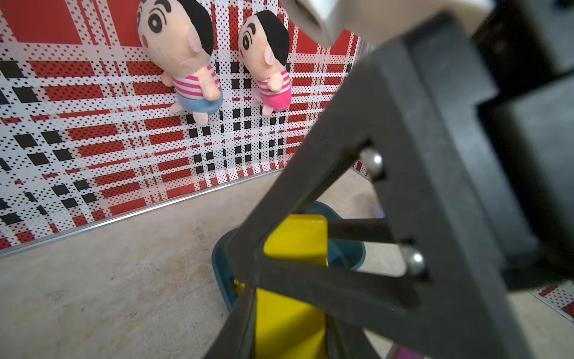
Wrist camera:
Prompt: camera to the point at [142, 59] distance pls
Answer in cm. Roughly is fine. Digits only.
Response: 37

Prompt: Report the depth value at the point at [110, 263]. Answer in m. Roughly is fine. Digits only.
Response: 0.36

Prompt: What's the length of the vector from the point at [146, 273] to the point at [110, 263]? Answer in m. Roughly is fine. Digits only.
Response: 0.07

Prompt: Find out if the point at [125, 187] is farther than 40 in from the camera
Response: No.

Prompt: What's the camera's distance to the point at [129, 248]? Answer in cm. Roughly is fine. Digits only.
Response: 39

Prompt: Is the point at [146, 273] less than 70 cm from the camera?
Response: Yes.

